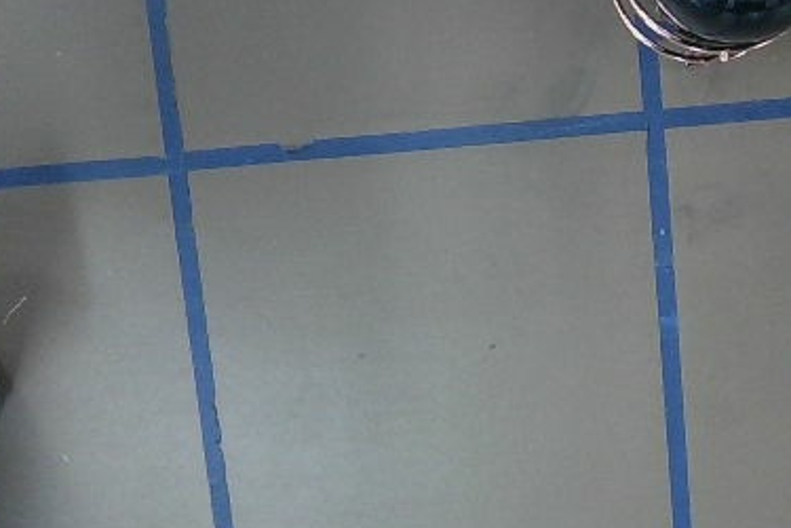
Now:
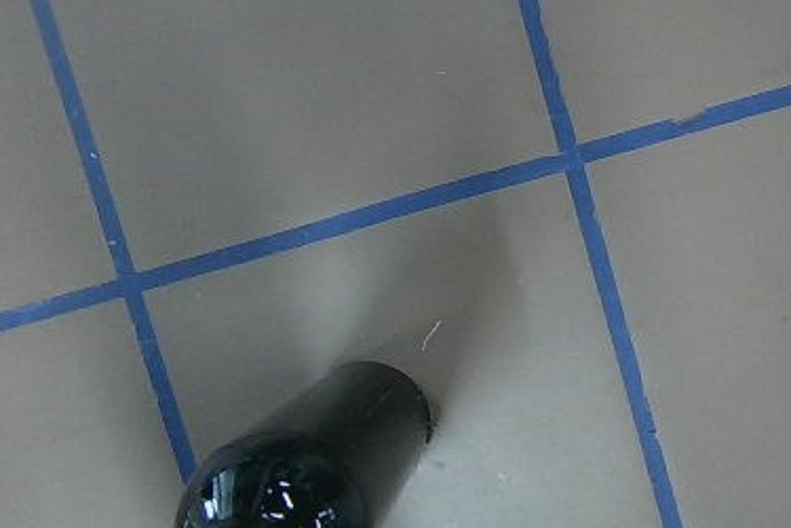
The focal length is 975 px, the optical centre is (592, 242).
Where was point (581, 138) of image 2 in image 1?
[188, 145]
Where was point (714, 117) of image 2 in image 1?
[320, 149]
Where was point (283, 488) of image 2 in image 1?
out of view
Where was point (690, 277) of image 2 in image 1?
[276, 299]
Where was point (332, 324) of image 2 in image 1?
out of view
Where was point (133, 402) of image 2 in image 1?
out of view
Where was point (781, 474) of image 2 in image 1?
[335, 501]
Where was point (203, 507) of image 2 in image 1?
out of view
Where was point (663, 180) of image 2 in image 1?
[263, 201]
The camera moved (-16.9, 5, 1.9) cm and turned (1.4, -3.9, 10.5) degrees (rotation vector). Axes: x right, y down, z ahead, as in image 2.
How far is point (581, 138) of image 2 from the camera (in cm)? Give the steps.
In image 1: (188, 145)
Lens distortion: small
Without the rotation = (188, 145) rotated by (-1.4, 3.9, -10.5) degrees = (255, 238)
Shift in x = 255 − 581 = -326 px
Pixels from centre = 255 − 592 = -337 px
Depth = (focal length × move right − pixels from centre × move ahead) ÷ shift = (975 × (-16.9) − (-337) × 1.9) ÷ (-326) = (-16477.5 − (-640.3)) ÷ (-326) = -15837.2 ÷ (-326) = 48.6 cm
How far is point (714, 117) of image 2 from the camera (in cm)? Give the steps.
In image 1: (320, 149)
Lens distortion: small
Without the rotation = (320, 149) rotated by (-1.4, 3.9, -10.5) degrees = (380, 218)
Shift in x = 380 − 714 = -334 px
Pixels from centre = 380 − 592 = -212 px
Depth = (focal length × move right − pixels from centre × move ahead) ÷ shift = (975 × (-16.9) − (-212) × 1.9) ÷ (-334) = (-16477.5 − (-402.8)) ÷ (-334) = -16074.7 ÷ (-334) = 48.1 cm
